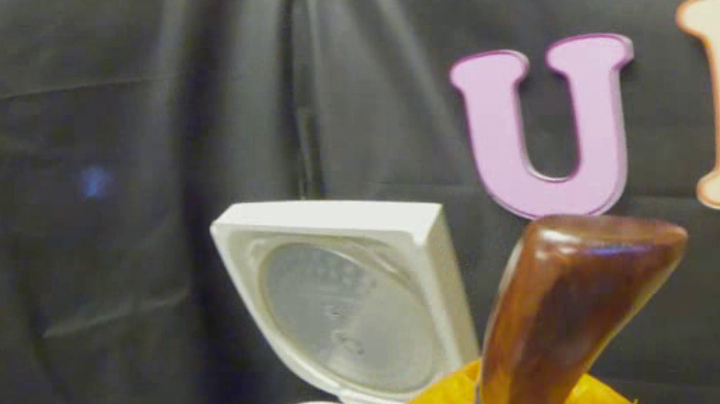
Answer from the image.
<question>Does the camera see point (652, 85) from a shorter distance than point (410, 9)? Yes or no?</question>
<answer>yes</answer>
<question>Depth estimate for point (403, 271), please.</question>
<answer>roughly 309 mm</answer>
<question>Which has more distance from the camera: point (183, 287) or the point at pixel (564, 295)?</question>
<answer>point (183, 287)</answer>
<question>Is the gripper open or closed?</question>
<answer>Can't tell, it isn't clearly visible</answer>
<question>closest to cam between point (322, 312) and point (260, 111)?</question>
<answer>point (322, 312)</answer>
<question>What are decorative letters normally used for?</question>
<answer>They are normally used to spell out words or names as decoration.</answer>
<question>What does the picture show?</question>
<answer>A white object with a raised lid and a glossy brown object stand in front of dark cloth, with a purple letter U and part of an orange shape above.</answer>
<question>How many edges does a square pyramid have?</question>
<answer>A square pyramid has eight edges.</answer>
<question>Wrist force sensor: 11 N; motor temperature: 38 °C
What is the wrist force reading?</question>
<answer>The wrist force sensor reads 11 N.</answer>
